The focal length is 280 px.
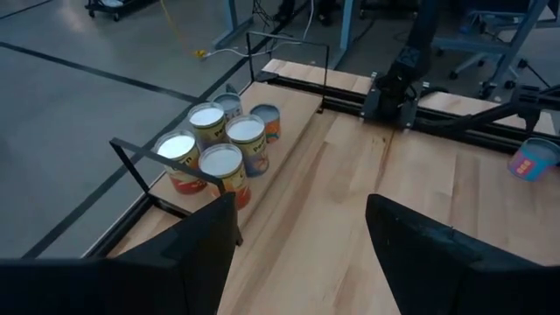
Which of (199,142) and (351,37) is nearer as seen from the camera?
(199,142)

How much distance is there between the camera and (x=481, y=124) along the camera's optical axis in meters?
0.602

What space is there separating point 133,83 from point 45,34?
1789mm

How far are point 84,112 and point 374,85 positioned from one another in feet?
7.581

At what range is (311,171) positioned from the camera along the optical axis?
0.603 meters

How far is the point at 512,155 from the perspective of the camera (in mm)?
611

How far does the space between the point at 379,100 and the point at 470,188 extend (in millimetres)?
272

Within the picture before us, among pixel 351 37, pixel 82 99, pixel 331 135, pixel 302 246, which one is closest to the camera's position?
pixel 302 246

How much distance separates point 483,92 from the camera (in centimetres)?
207.5

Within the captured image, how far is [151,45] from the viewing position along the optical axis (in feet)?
9.626

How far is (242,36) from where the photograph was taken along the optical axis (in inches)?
117.78

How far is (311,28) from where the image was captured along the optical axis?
3.002 meters

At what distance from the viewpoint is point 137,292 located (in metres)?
0.043

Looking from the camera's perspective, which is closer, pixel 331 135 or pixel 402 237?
pixel 402 237

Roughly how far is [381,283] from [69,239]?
1630 millimetres

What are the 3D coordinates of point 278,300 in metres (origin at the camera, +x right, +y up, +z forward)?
(-0.005, -0.215, 0.433)

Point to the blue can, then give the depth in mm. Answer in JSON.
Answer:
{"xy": [534, 157], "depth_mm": 541}

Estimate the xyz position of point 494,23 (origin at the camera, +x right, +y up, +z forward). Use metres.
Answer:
(1.526, 0.984, 2.008)
